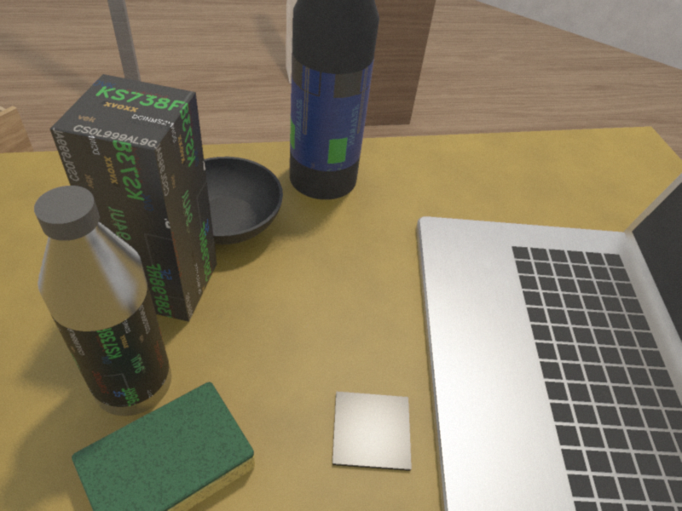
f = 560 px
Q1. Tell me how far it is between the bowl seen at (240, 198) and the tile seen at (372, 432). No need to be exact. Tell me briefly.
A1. About 283 mm, straight-line.

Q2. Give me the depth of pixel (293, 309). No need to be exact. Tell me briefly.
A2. Depth: 503 mm.

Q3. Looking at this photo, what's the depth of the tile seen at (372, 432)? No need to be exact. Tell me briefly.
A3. The tile seen at (372, 432) sits about 428 mm away.

